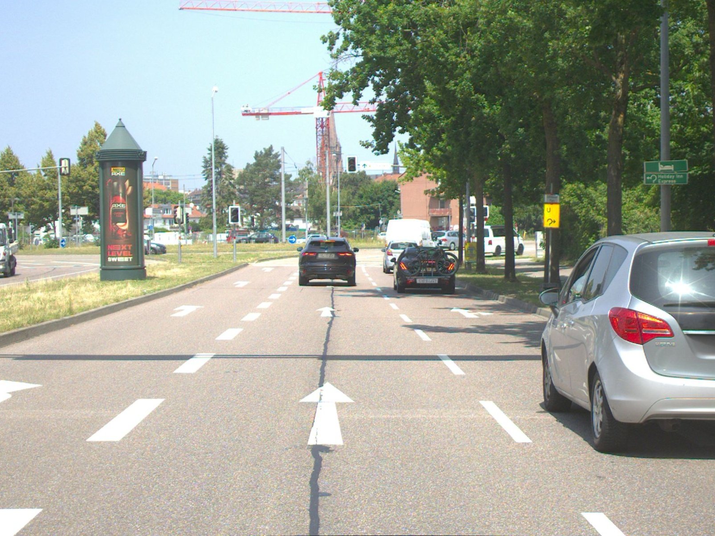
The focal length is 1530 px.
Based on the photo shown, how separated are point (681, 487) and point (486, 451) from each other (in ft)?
5.92

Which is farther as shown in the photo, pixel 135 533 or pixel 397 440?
pixel 397 440

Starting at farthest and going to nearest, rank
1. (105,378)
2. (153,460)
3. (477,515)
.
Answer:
(105,378)
(153,460)
(477,515)

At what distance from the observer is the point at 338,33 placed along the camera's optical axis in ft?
131

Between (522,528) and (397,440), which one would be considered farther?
(397,440)

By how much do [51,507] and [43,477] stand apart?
111cm

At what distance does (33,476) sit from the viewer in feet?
32.0

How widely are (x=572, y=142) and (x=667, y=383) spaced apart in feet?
105

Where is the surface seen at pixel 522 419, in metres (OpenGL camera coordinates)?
(1.40, -1.28, -13.02)

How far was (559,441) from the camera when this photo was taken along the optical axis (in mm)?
11588

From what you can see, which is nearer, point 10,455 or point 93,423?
point 10,455

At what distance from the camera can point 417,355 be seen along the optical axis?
20.0 metres

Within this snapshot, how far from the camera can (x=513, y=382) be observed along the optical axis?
646 inches

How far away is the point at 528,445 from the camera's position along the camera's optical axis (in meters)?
11.3

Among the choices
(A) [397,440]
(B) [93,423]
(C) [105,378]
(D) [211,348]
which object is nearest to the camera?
(A) [397,440]

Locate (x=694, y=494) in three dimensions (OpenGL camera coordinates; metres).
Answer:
(2.05, -1.37, -9.30)

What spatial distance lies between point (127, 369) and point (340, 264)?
3293 centimetres

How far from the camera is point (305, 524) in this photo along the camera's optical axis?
816 centimetres

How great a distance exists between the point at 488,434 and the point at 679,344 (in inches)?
99.6

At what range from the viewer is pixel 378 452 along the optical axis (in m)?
11.0

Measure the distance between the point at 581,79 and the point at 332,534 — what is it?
956 inches

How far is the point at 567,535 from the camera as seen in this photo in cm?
792

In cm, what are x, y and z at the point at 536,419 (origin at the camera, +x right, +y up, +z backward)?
(152, -128, -1300)
